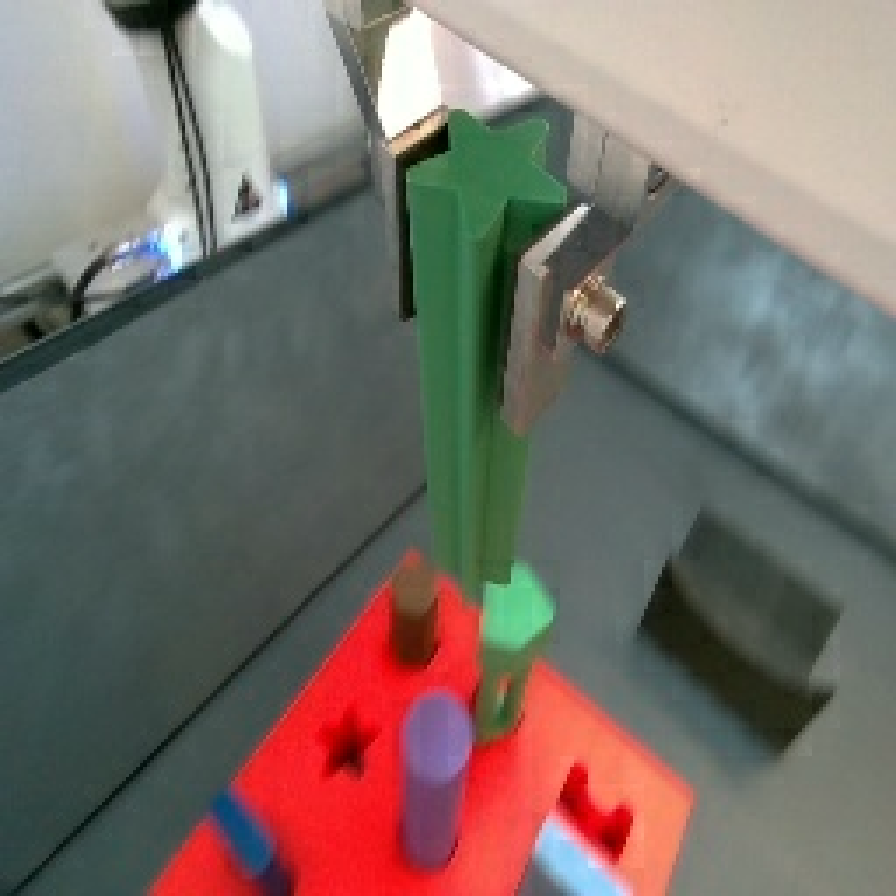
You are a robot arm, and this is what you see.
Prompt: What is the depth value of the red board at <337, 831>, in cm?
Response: 32 centimeters.

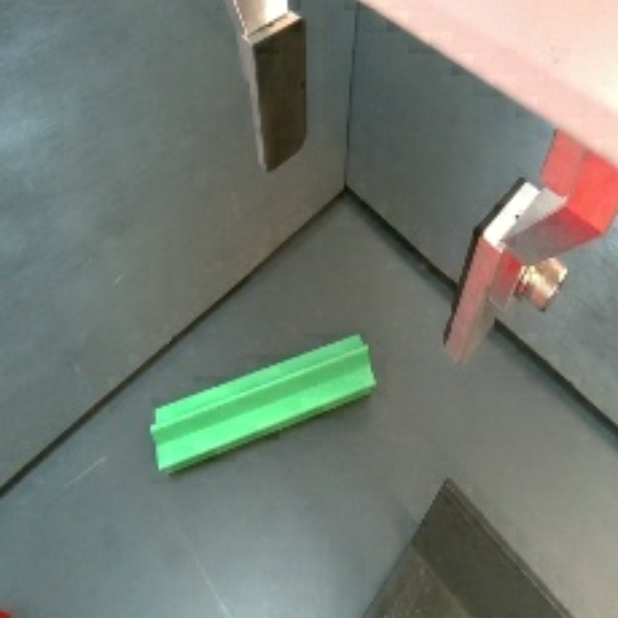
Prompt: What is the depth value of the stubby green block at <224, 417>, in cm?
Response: 28 centimeters.

